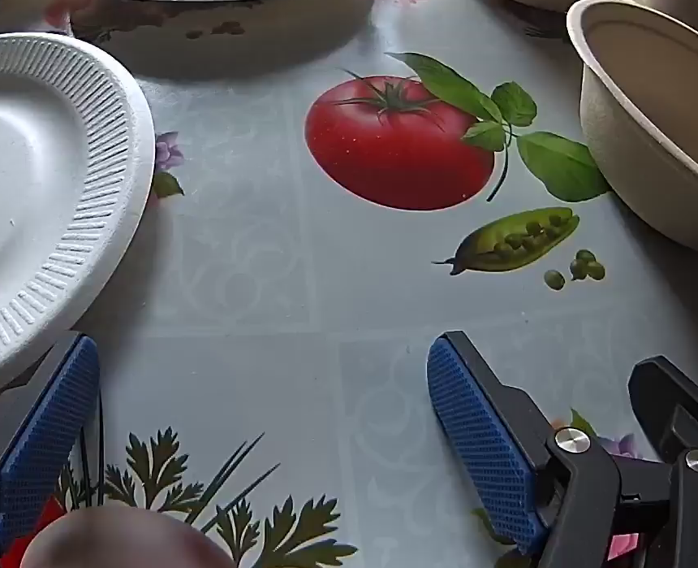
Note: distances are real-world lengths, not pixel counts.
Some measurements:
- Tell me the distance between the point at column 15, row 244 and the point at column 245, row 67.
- 11.1 cm
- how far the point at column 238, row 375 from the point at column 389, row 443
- 4.1 cm
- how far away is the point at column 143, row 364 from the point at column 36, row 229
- 5.7 cm
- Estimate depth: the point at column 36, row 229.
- 12.9 cm
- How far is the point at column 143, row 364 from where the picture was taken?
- 11.8 cm
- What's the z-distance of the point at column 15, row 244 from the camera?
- 12.6 cm
